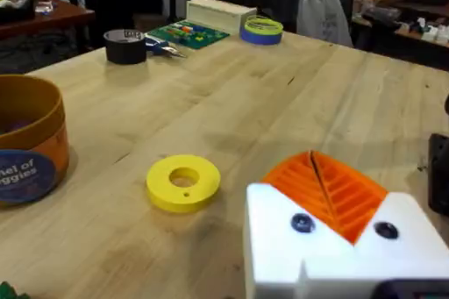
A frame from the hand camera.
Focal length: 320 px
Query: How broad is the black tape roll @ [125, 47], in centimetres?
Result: 7.7 cm.
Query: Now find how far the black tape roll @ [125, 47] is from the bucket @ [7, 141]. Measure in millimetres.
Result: 412 mm.
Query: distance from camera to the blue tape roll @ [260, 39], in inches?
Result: 33.7 in.
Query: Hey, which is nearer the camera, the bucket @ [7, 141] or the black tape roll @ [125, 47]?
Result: The bucket.
